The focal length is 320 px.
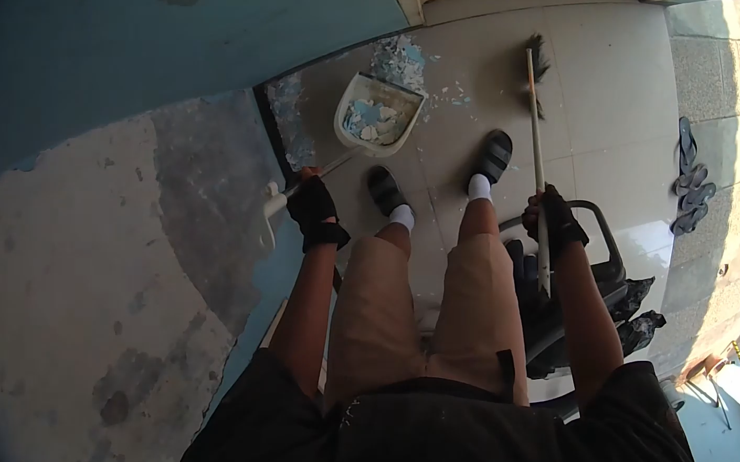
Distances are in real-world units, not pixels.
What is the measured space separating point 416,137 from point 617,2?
3.260 feet

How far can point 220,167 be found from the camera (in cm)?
86.7

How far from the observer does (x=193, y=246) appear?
73.6cm

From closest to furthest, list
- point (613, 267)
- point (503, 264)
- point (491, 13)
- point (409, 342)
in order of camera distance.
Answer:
point (409, 342)
point (503, 264)
point (613, 267)
point (491, 13)

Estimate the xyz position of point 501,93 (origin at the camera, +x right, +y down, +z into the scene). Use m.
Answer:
(0.462, -0.499, 1.015)

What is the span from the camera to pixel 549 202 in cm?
53.8

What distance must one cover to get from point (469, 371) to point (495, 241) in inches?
13.91

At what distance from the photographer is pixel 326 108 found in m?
1.160

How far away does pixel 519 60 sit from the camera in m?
0.932

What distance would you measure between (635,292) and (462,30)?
1.023 m

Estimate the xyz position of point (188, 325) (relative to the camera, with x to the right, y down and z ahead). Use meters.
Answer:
(-0.428, 0.218, 0.642)

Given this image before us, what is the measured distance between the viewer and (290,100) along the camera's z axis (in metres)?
1.166

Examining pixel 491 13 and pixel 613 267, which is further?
pixel 491 13

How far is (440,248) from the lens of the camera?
133.6cm

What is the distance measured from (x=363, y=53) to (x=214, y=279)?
0.891 m

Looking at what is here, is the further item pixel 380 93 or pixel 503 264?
pixel 380 93

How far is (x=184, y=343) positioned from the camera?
0.623 metres

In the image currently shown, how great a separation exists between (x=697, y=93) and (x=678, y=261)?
0.912m

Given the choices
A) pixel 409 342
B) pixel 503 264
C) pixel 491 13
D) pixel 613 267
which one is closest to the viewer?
pixel 409 342

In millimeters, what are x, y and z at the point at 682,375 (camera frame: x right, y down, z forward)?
(2577, 1318, 1552)

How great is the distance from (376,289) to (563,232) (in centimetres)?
37.1

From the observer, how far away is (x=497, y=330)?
52.1cm
